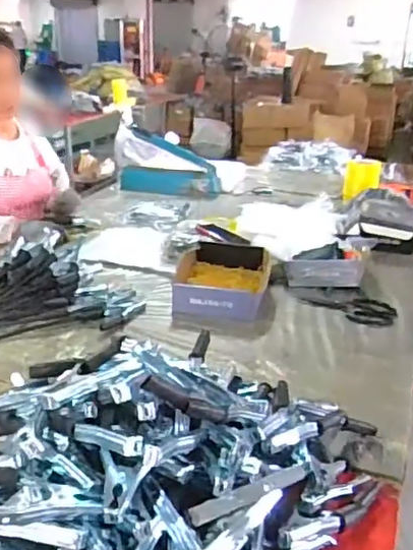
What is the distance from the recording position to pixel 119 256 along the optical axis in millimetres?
1684

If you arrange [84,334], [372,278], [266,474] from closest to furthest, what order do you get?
[266,474] < [84,334] < [372,278]

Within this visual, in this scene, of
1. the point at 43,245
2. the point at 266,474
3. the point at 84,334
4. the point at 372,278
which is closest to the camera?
the point at 266,474

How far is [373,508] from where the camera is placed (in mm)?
766

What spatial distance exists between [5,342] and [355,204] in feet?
4.417

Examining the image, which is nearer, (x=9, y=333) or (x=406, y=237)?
(x=9, y=333)

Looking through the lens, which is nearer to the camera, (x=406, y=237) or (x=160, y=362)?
(x=160, y=362)

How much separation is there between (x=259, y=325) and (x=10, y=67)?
120.8 centimetres

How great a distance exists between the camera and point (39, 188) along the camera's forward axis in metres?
1.925

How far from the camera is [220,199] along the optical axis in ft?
8.554

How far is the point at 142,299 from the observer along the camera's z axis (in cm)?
139.9

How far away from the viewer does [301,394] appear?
1025 millimetres

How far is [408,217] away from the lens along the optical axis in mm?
1932

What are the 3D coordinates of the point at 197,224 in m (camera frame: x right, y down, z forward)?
(-0.026, -0.149, 1.715)

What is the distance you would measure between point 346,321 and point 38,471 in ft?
2.956

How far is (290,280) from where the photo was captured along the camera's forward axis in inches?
58.51

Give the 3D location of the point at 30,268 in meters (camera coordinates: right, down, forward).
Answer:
(-0.422, -0.014, 1.367)

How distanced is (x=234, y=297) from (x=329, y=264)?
1.058 ft

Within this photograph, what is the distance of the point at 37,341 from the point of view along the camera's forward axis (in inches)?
46.31

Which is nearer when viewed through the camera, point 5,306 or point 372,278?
point 5,306

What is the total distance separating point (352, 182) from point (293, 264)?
836 mm

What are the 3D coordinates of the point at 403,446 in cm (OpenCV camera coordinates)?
(30.1, 26.3, 87.8)

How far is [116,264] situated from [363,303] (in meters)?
0.671
